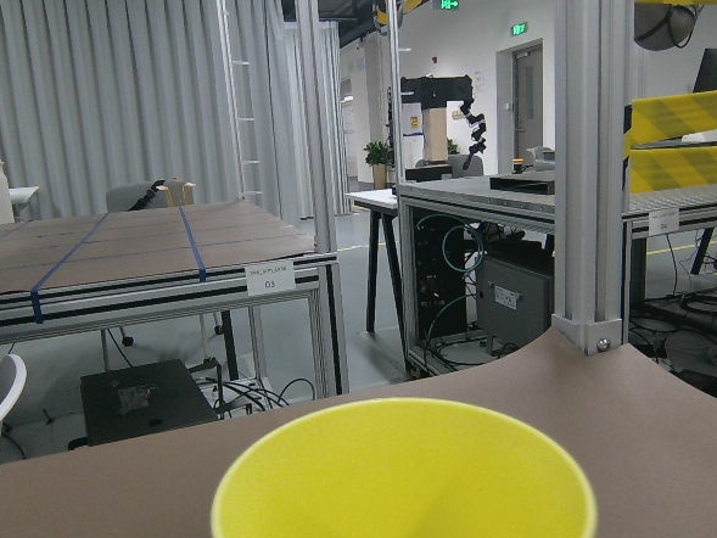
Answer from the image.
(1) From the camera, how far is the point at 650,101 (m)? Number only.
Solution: 1.174
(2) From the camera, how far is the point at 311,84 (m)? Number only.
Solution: 0.903
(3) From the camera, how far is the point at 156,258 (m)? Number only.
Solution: 1.021
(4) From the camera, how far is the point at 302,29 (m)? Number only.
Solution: 0.886
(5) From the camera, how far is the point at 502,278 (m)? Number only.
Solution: 2.088
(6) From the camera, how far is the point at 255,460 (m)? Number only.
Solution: 0.137
